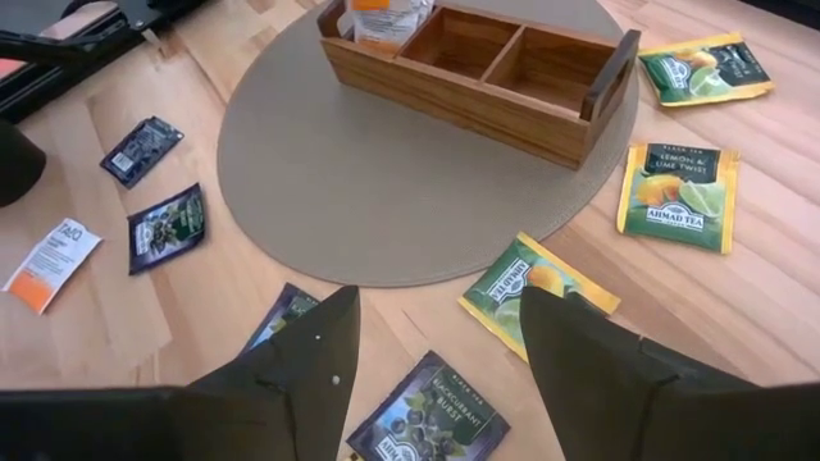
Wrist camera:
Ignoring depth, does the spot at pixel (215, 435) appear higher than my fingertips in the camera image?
No.

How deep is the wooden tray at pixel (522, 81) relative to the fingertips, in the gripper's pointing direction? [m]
0.271 m.

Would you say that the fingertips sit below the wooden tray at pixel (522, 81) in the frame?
Yes.

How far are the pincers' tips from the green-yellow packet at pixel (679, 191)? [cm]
24.1 cm.

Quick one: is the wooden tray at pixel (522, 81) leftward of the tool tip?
No.

